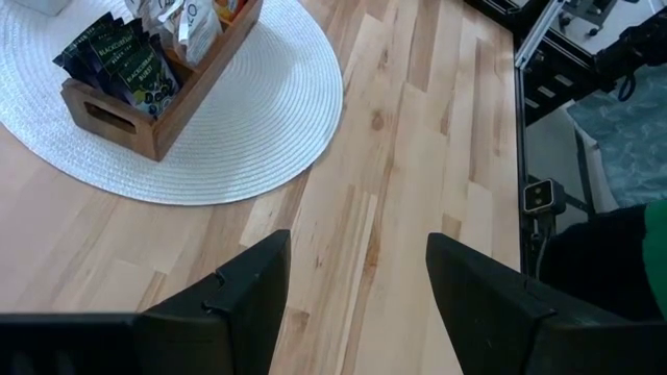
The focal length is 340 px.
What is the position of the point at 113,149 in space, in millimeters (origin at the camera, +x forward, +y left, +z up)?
(314, 209, 38)

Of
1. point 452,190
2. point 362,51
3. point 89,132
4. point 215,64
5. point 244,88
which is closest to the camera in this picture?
point 89,132

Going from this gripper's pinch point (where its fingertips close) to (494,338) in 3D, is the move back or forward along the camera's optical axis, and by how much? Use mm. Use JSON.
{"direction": "back", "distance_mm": 38}

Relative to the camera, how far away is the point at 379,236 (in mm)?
393

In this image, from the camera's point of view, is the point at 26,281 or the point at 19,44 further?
the point at 19,44

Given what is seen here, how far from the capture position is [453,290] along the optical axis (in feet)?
0.291

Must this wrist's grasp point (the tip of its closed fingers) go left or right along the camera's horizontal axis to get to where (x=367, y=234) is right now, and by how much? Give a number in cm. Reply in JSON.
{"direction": "right", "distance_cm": 2.6}

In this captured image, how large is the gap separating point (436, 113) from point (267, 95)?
26.2 cm

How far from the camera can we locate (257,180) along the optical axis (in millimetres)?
358

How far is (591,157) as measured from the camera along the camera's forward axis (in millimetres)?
2467

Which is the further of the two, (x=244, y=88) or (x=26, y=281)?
(x=244, y=88)

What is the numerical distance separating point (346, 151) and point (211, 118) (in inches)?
6.36

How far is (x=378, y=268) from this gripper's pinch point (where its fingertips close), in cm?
27.8

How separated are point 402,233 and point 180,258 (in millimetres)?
244

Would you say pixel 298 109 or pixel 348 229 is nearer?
pixel 348 229

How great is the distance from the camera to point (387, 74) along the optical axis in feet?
1.674

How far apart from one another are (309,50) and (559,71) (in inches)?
25.74

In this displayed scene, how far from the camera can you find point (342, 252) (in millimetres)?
366

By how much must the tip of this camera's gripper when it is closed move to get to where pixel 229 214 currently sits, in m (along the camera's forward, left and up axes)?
(0.225, 0.115, -0.004)

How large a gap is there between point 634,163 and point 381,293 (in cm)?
287.0

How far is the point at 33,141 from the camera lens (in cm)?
29.1

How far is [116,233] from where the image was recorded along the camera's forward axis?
290mm

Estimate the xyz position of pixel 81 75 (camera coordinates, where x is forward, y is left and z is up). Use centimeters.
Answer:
(26.5, 20.1, 9.1)

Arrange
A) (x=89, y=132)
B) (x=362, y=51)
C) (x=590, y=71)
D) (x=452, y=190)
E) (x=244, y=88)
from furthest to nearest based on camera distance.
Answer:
(x=590, y=71) > (x=362, y=51) > (x=452, y=190) > (x=244, y=88) > (x=89, y=132)

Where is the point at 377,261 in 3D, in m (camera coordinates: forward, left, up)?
(0.379, -0.047, -0.080)

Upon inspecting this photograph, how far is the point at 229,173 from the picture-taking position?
0.350 metres

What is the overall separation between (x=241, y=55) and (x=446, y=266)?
1.313ft
